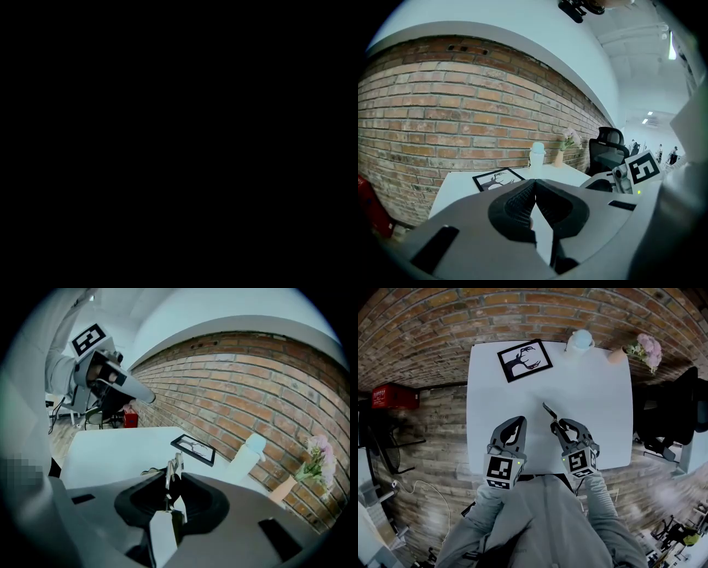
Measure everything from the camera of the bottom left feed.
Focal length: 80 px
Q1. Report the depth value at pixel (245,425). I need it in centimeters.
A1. 30 cm

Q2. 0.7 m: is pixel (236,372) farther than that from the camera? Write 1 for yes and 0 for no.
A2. 0

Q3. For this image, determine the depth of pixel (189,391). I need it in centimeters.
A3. 52 cm

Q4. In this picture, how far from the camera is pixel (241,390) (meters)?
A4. 0.29 m

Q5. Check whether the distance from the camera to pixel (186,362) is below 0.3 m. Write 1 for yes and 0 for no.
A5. 0

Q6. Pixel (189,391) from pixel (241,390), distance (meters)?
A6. 0.31 m

